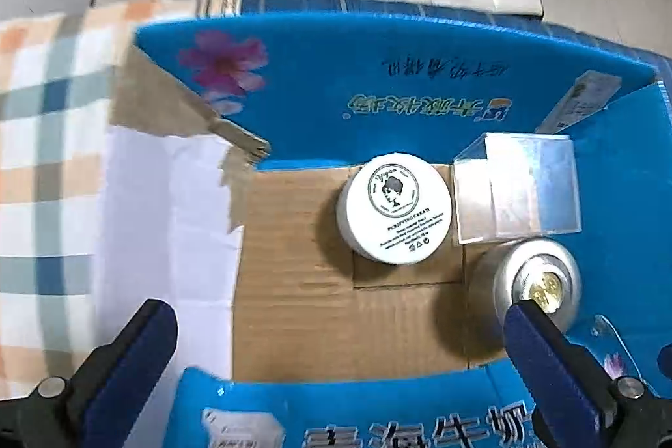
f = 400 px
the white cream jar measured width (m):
0.075
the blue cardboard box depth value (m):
0.258
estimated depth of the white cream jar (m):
0.247
